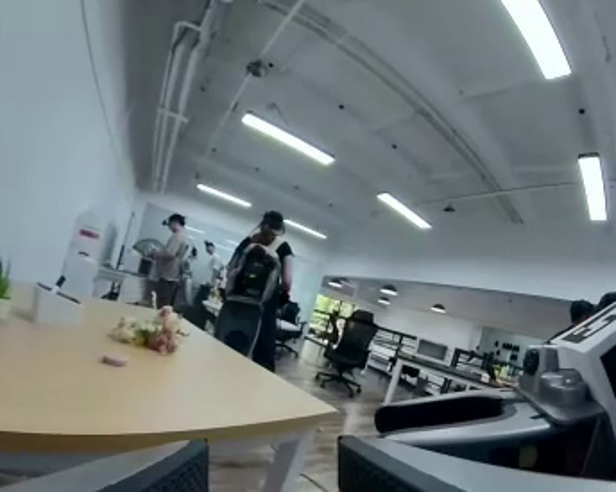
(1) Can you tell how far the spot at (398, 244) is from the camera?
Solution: ~19.5 feet.
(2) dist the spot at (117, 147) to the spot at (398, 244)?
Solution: ~17.7 feet.
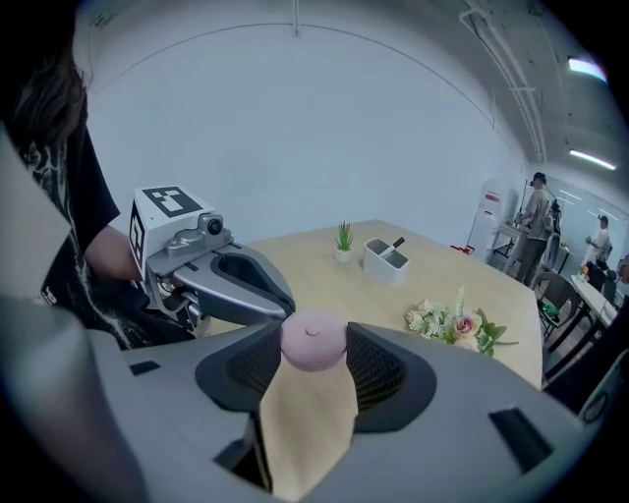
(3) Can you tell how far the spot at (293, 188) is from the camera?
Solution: ~2.8 feet.
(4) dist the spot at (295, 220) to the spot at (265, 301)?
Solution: ~2.9 feet.
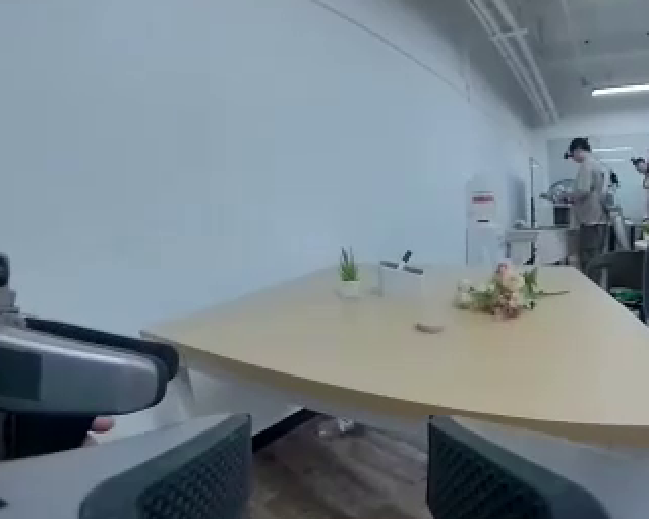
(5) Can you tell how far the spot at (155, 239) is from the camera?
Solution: ~3.2 feet.
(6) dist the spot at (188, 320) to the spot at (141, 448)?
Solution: ~2.4 feet.
